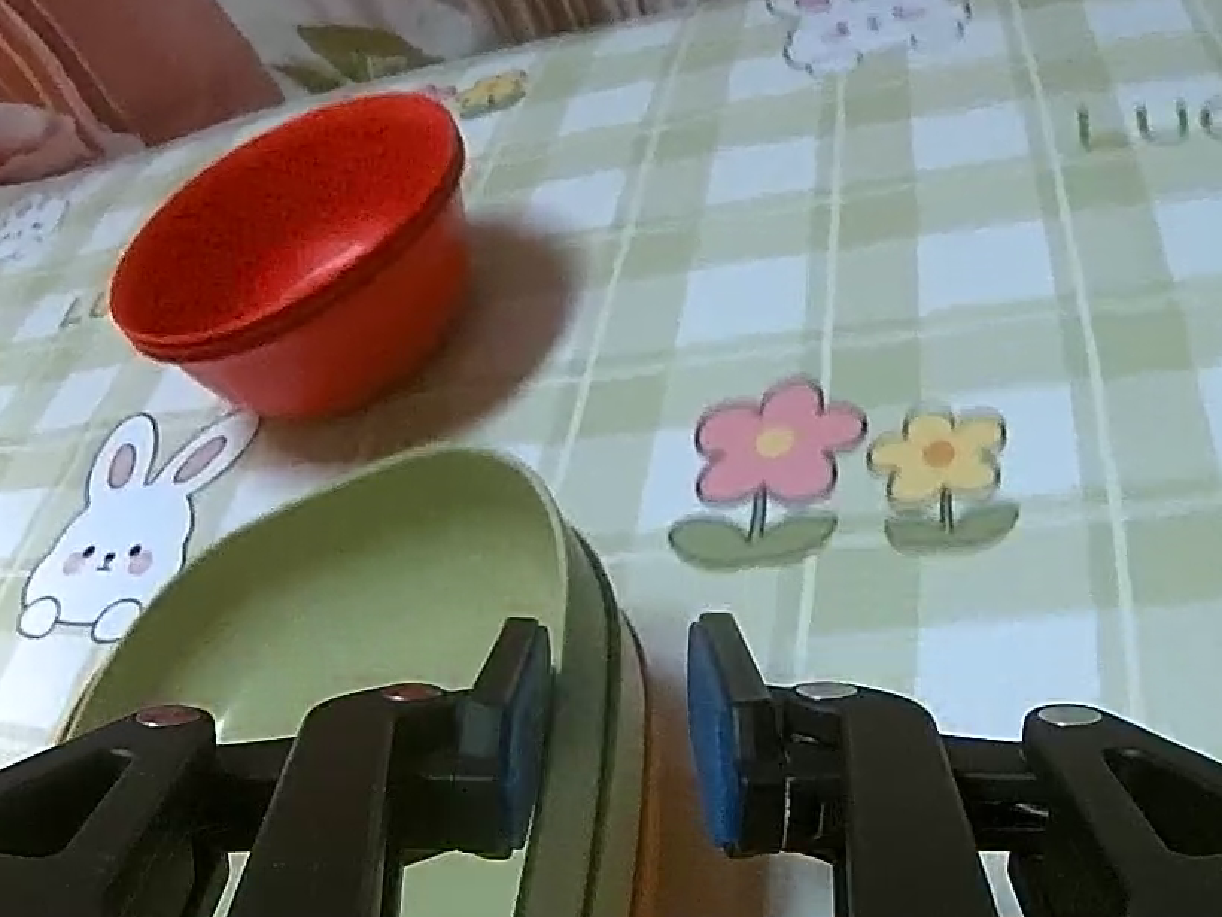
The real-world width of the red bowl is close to 4 inches.
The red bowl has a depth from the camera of 11 inches.
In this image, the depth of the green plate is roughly 8 inches.
